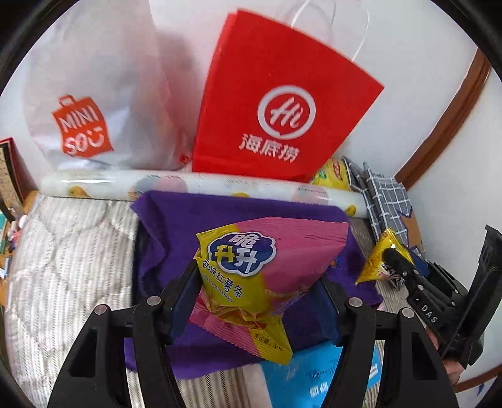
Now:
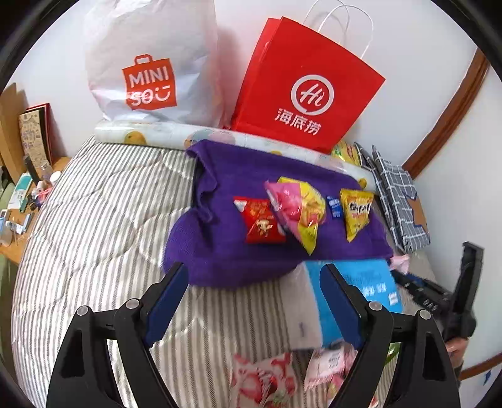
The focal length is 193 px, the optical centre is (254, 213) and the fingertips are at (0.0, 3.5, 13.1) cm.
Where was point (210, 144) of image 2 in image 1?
[157, 196]
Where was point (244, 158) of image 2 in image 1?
[200, 208]
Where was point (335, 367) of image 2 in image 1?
out of view
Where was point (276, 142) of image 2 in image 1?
[241, 178]
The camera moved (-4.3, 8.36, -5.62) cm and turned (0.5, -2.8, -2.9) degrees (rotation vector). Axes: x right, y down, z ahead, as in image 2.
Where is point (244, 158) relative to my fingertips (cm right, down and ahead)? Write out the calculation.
In image 1: (200, 208)
Lens distortion: small
Corrected for the turn = (200, 208) rotated by (-0.5, 2.8, 2.9) degrees = (210, 207)
Disparity in y = 207 − 158 = 49 px
Pixels from centre = 207 − 213 = -6 px
Depth = (focal length × move down − pixels from centre × move ahead) / disparity = (193 × 8.36 − (-6) × (-5.62)) / 49 = (1613.48 − 33.72) / 49 = 1579.76 / 49 = 32.2 cm
Right of the camera ≈ -1.8 cm
Down from the camera ≈ -9.5 cm
Offset = (right, down, depth) − fingertips = (-1.8, -9.5, 32.2) − (0.0, 3.5, 13.1) = (-1.8, -13.0, 19.1) cm
Between the fingers? no
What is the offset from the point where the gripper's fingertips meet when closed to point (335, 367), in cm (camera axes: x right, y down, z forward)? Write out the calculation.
In image 1: out of view, so can't triangulate
Depth by eye ≈ 14.6 cm
Right of the camera ≈ 8.7 cm
Down from the camera ≈ 16.7 cm
Offset = (right, down, depth) − fingertips = (8.7, 16.7, 14.6) − (0.0, 3.5, 13.1) = (8.7, 13.2, 1.5) cm
Between the fingers? no
